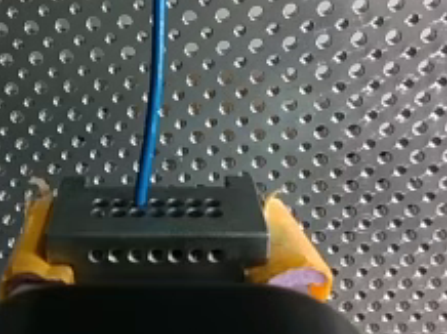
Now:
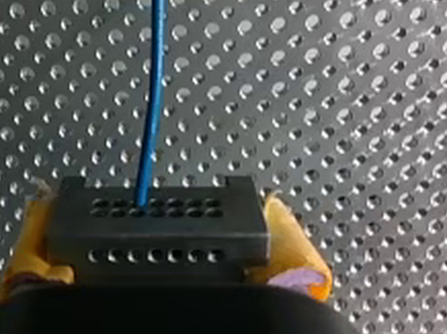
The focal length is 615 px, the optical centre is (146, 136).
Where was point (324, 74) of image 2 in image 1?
[336, 28]
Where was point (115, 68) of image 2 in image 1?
[122, 22]
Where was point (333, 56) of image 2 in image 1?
[345, 9]
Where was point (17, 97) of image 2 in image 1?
[21, 51]
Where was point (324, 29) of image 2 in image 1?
out of view
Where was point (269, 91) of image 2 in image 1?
[279, 45]
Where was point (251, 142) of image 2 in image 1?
[259, 98]
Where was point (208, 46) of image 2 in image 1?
out of view
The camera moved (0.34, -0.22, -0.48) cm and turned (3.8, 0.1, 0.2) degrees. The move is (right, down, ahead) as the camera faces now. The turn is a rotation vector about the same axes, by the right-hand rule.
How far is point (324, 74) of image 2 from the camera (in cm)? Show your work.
Same point in image 1: (336, 28)
Lens distortion: small
Without the rotation = (336, 28) rotated by (-3.8, -0.1, -0.2) degrees = (333, 69)
Disparity in x = 333 - 324 = 9 px, too small to triangulate
Depth by eye ≈ 38.2 cm
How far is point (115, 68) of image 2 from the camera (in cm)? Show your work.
Same point in image 1: (122, 22)
Lens distortion: small
Without the rotation = (122, 22) rotated by (-3.8, -0.1, -0.2) degrees = (121, 64)
Disparity in x = 121 - 115 = 6 px, too small to triangulate
Depth by eye ≈ 39.4 cm
